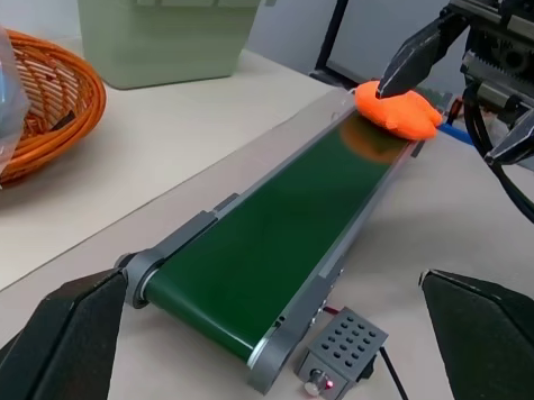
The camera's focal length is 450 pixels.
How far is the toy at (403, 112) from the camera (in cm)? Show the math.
Real size ≈ 10.8 cm
Edge pixels: (357, 89), (435, 128)
Size in the image = √((435 - 357)² + (128 - 89)²) = 87 px
Distance from the camera = focal length × real size / size in the image = 450 × 10.8 / 87 = 55.9 cm
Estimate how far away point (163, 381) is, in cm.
29.5
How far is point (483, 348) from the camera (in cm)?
7.9
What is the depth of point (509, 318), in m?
0.073
